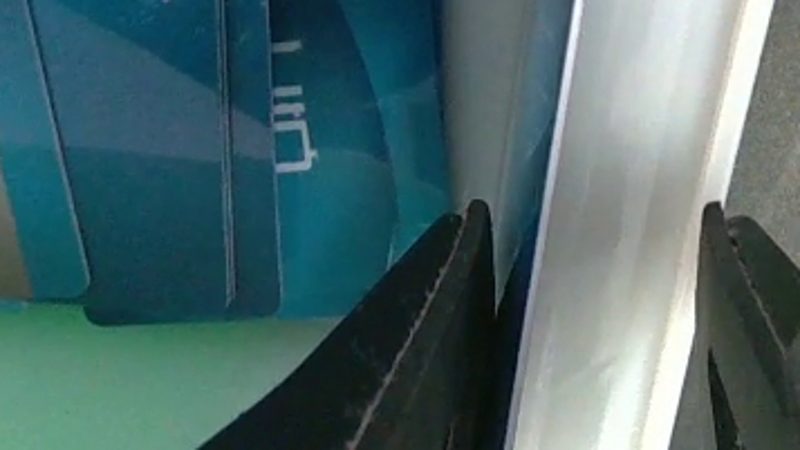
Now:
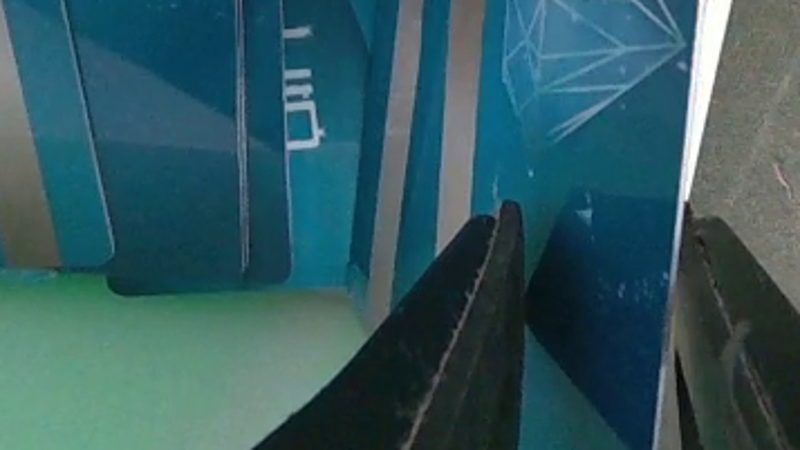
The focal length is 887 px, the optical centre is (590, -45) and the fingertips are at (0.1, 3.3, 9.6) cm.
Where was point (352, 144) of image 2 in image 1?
[349, 168]
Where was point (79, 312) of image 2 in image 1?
[56, 344]
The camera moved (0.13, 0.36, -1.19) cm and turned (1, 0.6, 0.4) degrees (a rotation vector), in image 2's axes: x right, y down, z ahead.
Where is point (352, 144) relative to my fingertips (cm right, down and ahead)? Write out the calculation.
In image 1: (349, 168)
Lens distortion: small
Without the rotation = (349, 168) rotated by (-1, -0.6, -0.4) degrees = (339, 187)
Disparity in y = 187 - 144 = 43 px
Pixels from centre = 187 - (-45) = 232 px
Depth = (focal length × move down - pixels from centre × move ahead) / disparity = (887 × 0.36 - 232 × (-1.19)) / 43 = (319.32 - (-276.08)) / 43 = 595.4 / 43 = 13.8 cm
Right of the camera = (x - centre x) × depth / focal length = (352 - 590) × 13.8 / 887 = -3.7 cm
Down from the camera = (y - centre y) × depth / focal length = (144 - (-45)) × 13.8 / 887 = 2.9 cm
From the fingertips = (right, down, depth) - fingertips = (-3.7, 2.9, 13.8) - (0.1, 3.3, 9.6) = (-3.8, -0.4, 4.2) cm
Between the fingers? no
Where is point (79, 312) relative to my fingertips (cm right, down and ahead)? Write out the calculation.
In image 1: (56, 344)
Lens distortion: small
Without the rotation = (56, 344) rotated by (-1, -0.6, -0.4) degrees = (42, 369)
Disparity in y = 369 - 312 = 57 px
Pixels from centre = 369 - (-45) = 414 px
Depth = (focal length × move down - pixels from centre × move ahead) / disparity = (887 × 0.36 - 414 × (-1.19)) / 57 = (319.32 - (-492.66)) / 57 = 811.98 / 57 = 14.2 cm
Right of the camera = (x - centre x) × depth / focal length = (79 - 590) × 14.2 / 887 = -8.2 cm
Down from the camera = (y - centre y) × depth / focal length = (312 - (-45)) × 14.2 / 887 = 5.7 cm
From the fingertips = (right, down, depth) - fingertips = (-8.2, 5.7, 14.2) - (0.1, 3.3, 9.6) = (-8.3, 2.4, 4.6) cm
Between the fingers? no
